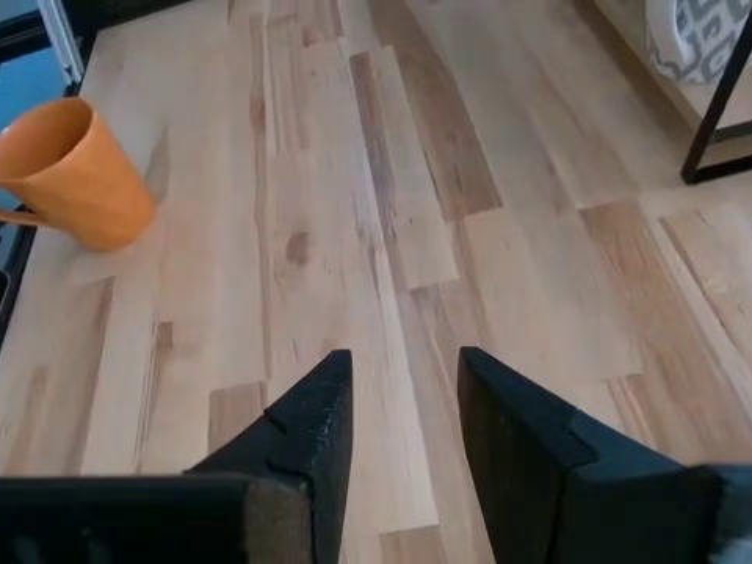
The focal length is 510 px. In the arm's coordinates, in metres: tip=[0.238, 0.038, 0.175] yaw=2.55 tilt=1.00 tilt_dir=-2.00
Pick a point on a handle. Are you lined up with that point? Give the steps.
Handle: at (21, 218)
Going straight down, the gripper lands at: (471, 525)
Error right in the picture ≈ -0.328 m
Error up in the picture ≈ 0.232 m
Picture right, in the arm's axes = (cos(yaw), sin(yaw)) = (cos(2.55), sin(2.55)) = (-0.830, 0.558)
Picture up, in the arm's axes = (-sin(yaw), cos(yaw)) = (-0.558, -0.830)
Move = error right × picture right + error up × picture up = -0.328 × (-0.830, 0.558) + 0.232 × (-0.558, -0.830) = (0.143, -0.376) m
Target = tip + move = (0.238, 0.038) + (0.143, -0.376) = (0.381, -0.338) m
Length of the move = √(0.143² + (-0.376)²) = 0.402 m
Lined up (within 0.02 m)? 0.402 ≥ 0.02, so no
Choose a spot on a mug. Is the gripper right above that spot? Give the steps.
Mug: at (101, 202)
Going straight down, the gripper lands at: (471, 525)
Error right in the picture ≈ -0.246 m
Error up in the picture ≈ 0.225 m
Picture right, in the arm's axes = (cos(yaw), sin(yaw)) = (cos(2.55), sin(2.55)) = (-0.830, 0.558)
Picture up, in the arm's axes = (-sin(yaw), cos(yaw)) = (-0.558, -0.830)
Move = error right × picture right + error up × picture up = -0.246 × (-0.830, 0.558) + 0.225 × (-0.558, -0.830) = (0.079, -0.324) m
Target = tip + move = (0.238, 0.038) + (0.079, -0.324) = (0.317, -0.286) m
Length of the move = √(0.079² + (-0.324)²) = 0.333 m
Lined up (within 0.02 m)? 0.333 ≥ 0.02, so no
